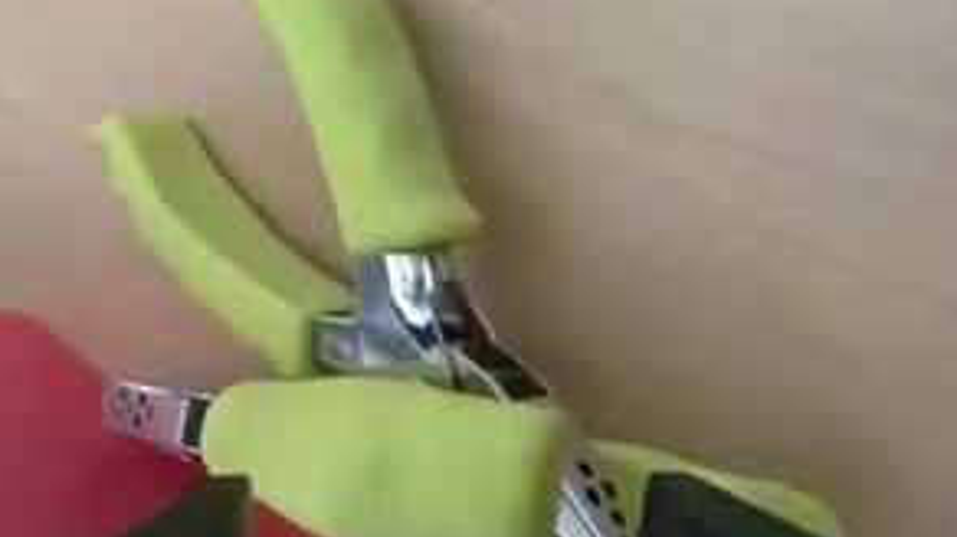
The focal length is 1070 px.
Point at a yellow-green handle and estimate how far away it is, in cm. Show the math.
Location: (404, 211)
Edges: (293, 71), (398, 24)
Apparent span = √((398 - 293)² + (71 - 24)²) = 115 px
Real span ≈ 1.7 cm
Depth = focal length × real span / apparent span = 1070 × 1.7 / 115 = 15.8 cm
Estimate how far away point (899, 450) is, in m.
0.138
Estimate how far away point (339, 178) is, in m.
0.158
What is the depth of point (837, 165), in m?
0.136
